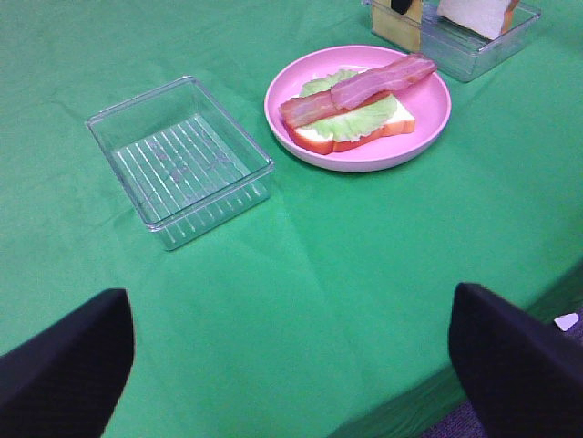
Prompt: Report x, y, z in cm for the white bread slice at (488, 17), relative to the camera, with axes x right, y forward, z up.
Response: (26.6, 60.8, 24.2)

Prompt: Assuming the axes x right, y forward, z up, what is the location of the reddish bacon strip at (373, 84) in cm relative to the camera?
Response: (9.7, 52.3, 13.3)

